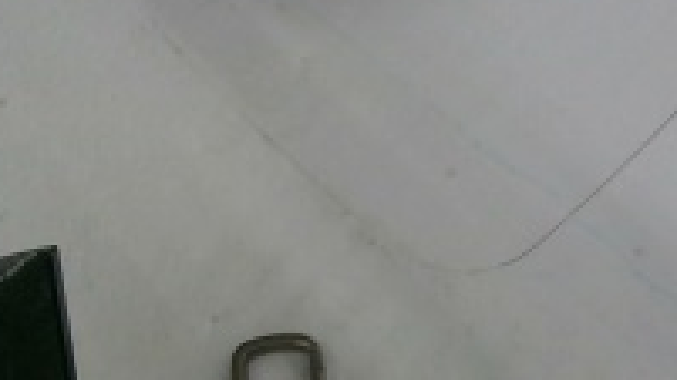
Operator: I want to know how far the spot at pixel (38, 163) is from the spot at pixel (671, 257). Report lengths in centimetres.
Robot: ~16.4 cm
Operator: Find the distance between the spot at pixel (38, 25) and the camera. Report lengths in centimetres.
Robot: ~21.9 cm
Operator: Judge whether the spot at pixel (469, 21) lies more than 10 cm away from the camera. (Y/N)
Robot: Y
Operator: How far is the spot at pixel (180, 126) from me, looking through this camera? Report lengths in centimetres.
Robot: ~20.0 cm
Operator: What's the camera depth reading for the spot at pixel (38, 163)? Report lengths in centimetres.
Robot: ~19.8 cm
